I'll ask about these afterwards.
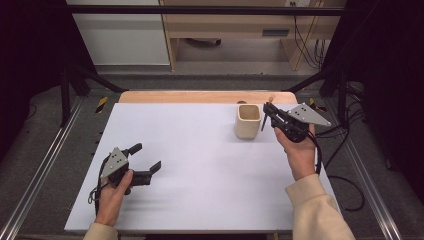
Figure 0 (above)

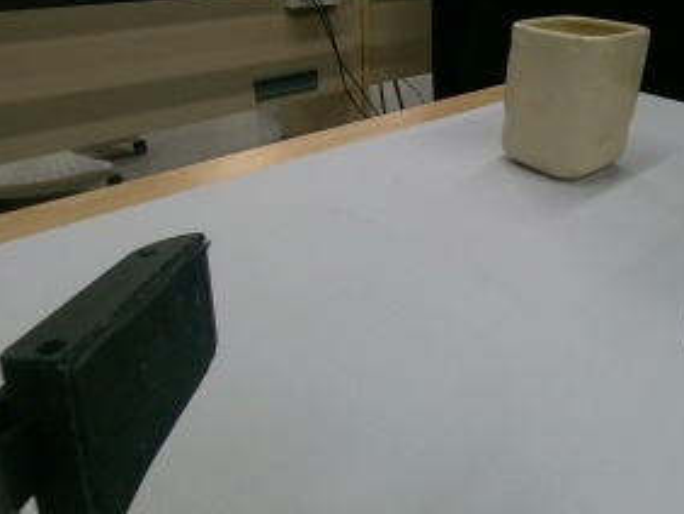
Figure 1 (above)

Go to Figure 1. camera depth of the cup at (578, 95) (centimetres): 37
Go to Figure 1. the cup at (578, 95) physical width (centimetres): 10
